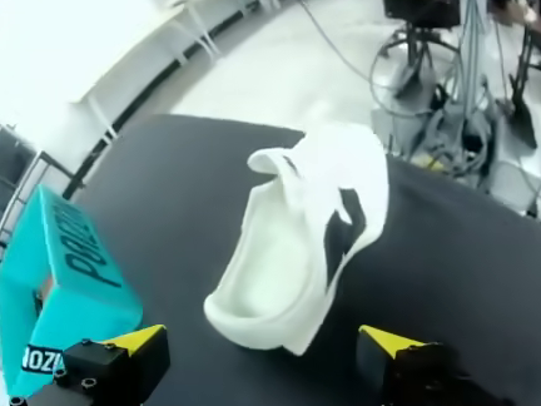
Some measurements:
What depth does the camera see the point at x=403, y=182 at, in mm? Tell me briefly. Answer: 307 mm from the camera.
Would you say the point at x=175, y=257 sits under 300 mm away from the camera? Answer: No.
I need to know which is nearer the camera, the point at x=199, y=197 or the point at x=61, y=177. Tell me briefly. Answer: Looks like the point at x=199, y=197.
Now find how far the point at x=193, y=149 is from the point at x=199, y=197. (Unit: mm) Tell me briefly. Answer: roughly 131 mm
